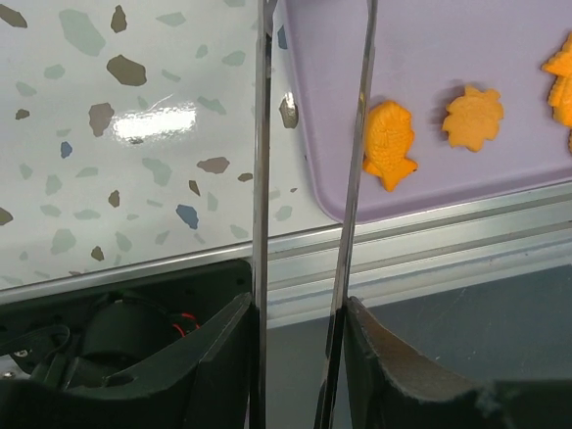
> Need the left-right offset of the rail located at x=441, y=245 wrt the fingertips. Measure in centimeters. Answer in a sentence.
The left-right offset of the rail located at x=441, y=245 with respect to the end effector is 11.2 cm right.
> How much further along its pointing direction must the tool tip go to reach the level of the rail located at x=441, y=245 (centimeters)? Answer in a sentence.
Only counting the approach direction, the rail located at x=441, y=245 is forward of the fingertip plane by 13.0 cm.
